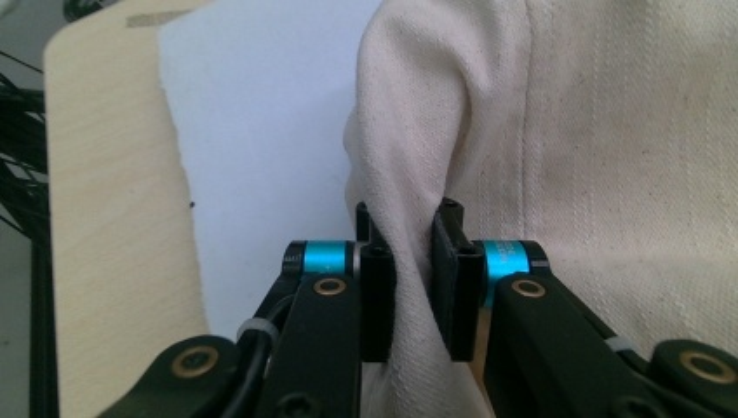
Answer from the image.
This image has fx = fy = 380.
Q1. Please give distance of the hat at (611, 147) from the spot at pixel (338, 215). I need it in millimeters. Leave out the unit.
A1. 112

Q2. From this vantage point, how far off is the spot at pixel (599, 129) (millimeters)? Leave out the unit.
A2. 133

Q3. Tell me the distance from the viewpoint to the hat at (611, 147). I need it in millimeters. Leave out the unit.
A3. 136

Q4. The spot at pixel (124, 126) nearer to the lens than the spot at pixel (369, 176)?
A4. no

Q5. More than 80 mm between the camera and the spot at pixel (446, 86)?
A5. yes

